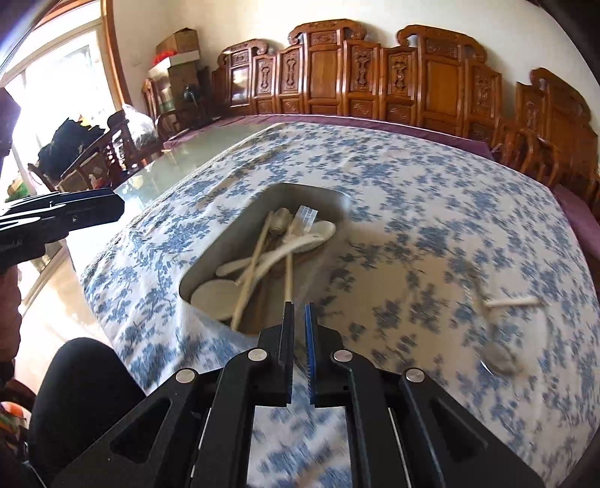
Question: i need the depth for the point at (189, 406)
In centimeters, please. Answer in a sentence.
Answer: It's roughly 5.4 cm from the lens.

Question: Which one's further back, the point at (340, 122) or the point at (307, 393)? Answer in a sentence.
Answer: The point at (340, 122) is farther.

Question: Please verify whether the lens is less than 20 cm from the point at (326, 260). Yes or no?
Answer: no

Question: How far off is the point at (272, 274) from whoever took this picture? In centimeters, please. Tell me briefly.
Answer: Depth: 26.4 cm.

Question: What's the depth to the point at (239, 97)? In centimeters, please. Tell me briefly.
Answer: About 147.8 cm from the camera.

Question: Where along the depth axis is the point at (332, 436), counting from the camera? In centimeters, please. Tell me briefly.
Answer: Looks like 14.6 cm.

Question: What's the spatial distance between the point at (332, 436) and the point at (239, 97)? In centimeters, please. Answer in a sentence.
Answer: It comes to 197.5 cm.

